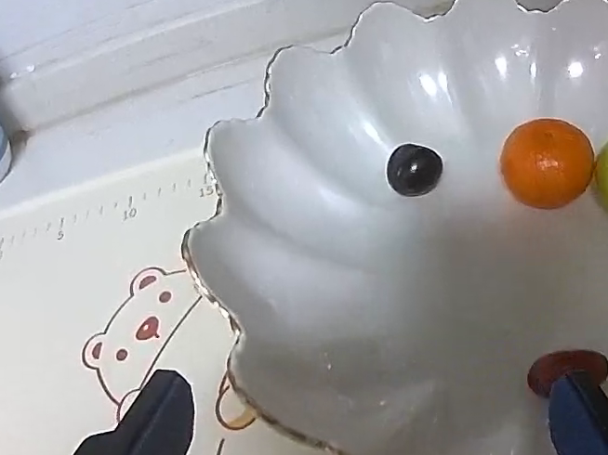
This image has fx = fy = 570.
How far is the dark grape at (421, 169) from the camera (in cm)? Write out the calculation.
Actual size ≈ 2.8 cm
Endpoints: (386, 169), (442, 169)
Size in pixels = 442 - 386 = 56 px
Depth = focal length * actual size / size in pixels = 570 * 2.8 / 56 = 28.5 cm
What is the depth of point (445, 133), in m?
0.309
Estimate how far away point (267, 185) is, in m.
0.260
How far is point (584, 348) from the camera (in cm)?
22.7
